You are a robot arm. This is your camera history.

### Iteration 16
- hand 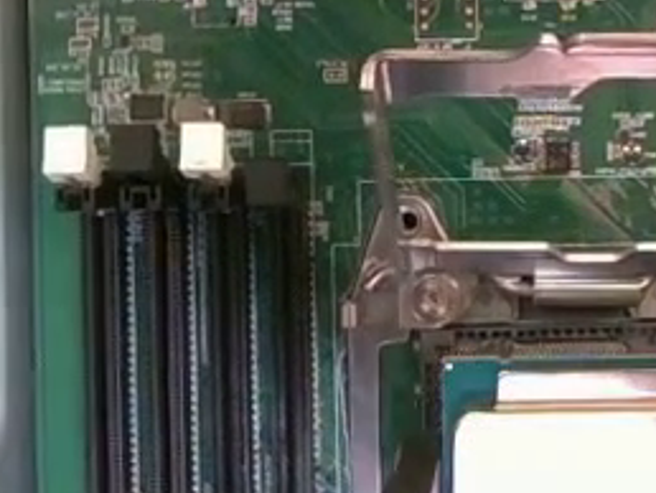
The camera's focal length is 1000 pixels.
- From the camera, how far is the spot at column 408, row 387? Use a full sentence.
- The z-distance from the camera to the spot at column 408, row 387 is 6.8 inches.
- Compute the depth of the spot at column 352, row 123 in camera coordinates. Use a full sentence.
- The spot at column 352, row 123 lies at roughly 6.8 inches from the camera.
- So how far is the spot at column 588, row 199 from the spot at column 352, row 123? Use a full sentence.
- As the crow flies, the spot at column 588, row 199 to the spot at column 352, row 123 is 1.7 inches.

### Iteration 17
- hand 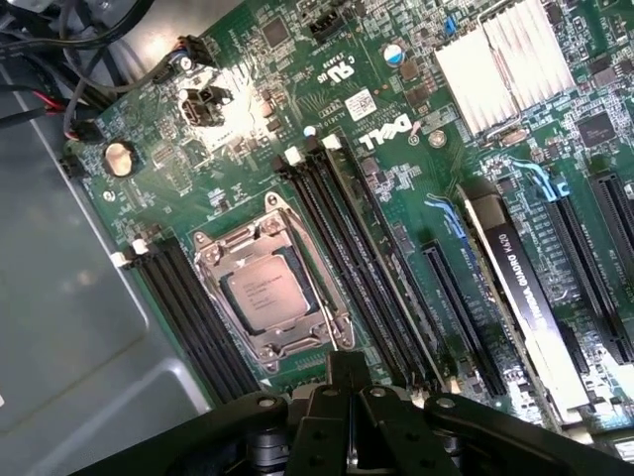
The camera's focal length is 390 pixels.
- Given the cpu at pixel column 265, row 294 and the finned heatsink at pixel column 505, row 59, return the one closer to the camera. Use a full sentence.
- From the camera's viewpoint, the closer of the cpu at pixel column 265, row 294 and the finned heatsink at pixel column 505, row 59 is the finned heatsink.
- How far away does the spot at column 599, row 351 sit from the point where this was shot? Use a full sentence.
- The spot at column 599, row 351 lies at roughly 7.7 inches from the camera.
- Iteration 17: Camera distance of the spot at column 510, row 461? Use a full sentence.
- The spot at column 510, row 461 has a depth from the camera of 3.3 inches.
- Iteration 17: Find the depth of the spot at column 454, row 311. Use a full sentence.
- Measured from the camera, the spot at column 454, row 311 is 8.1 inches away.
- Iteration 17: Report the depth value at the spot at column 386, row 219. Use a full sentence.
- The estimated depth of the spot at column 386, row 219 from the camera is 8.2 inches.
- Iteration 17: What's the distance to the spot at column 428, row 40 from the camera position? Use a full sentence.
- Seen from the camera, the spot at column 428, row 40 lies at a depth of 7.1 inches.
